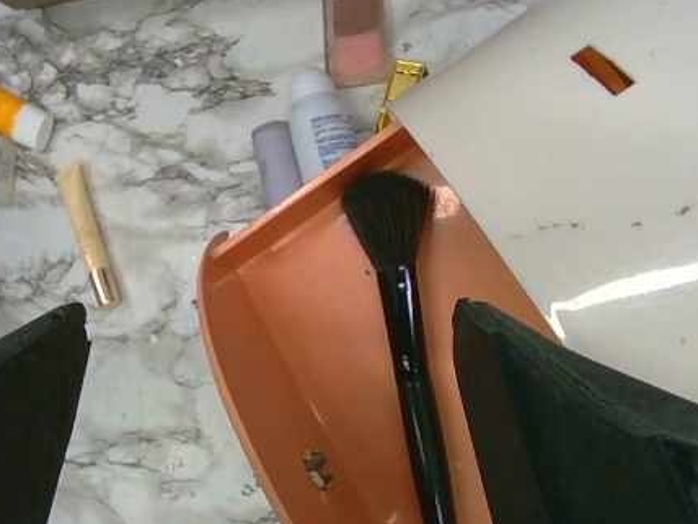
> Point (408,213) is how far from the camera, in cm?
Approximately 25.3 cm.
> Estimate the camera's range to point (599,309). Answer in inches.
That's 6.9 in.
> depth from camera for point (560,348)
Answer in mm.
About 114 mm from the camera.
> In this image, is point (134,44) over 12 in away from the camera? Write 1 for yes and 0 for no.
1
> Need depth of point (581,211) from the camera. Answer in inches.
7.2 in from the camera.
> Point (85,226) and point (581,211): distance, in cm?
The distance is about 41.9 cm.
